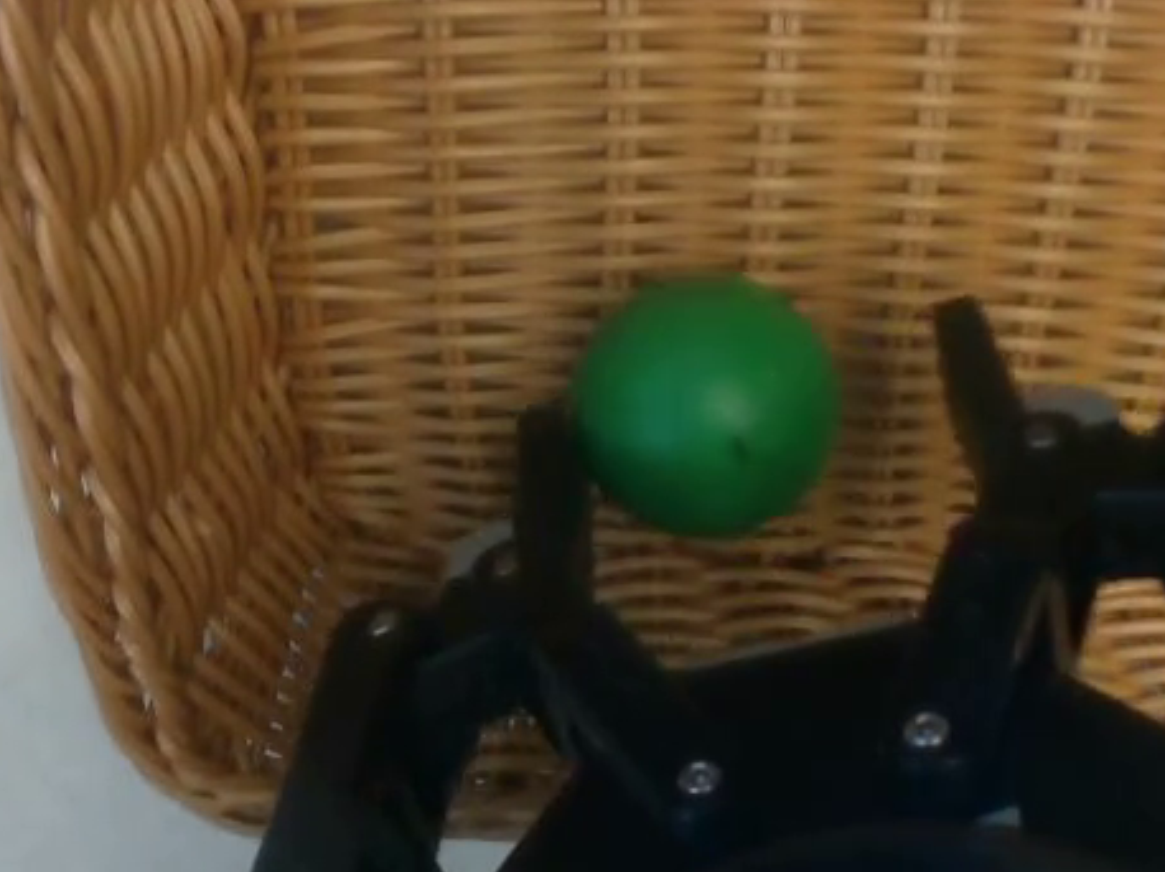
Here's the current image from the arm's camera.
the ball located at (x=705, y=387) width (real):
1.6 inches
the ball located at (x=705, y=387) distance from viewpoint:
8.7 inches
